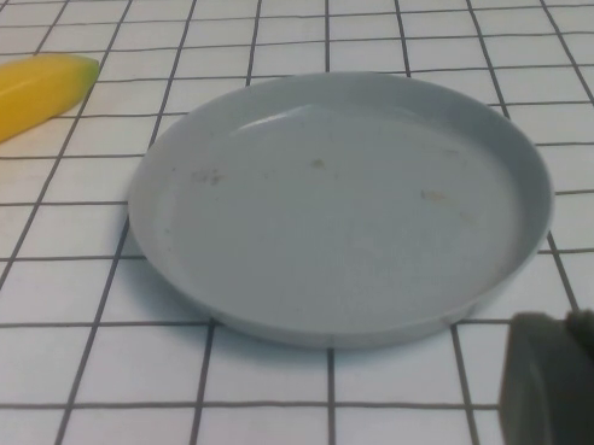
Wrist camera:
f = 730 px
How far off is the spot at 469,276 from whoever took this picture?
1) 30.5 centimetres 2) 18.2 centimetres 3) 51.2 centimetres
1
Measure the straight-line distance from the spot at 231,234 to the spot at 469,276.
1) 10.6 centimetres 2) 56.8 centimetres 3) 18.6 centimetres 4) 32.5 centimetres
1
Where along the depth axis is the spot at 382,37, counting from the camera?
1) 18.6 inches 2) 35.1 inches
1
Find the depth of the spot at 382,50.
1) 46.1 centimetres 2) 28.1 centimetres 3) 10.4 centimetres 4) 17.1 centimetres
1
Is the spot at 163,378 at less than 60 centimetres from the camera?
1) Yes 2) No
1
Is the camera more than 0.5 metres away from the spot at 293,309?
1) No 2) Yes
1
